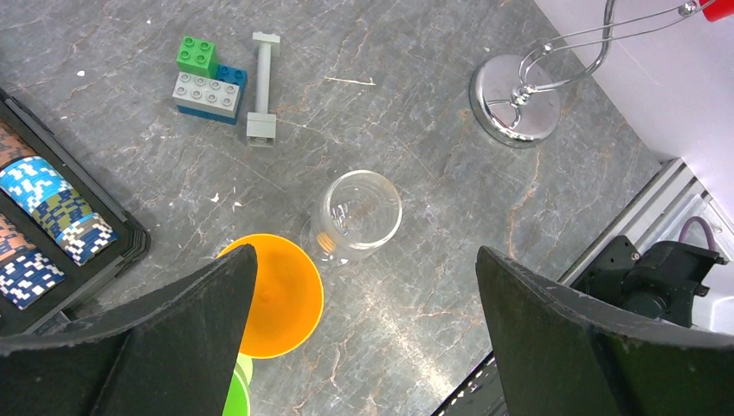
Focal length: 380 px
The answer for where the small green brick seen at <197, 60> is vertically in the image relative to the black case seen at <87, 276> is up.
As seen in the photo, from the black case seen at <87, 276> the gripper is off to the right.
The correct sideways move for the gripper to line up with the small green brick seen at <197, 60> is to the left.
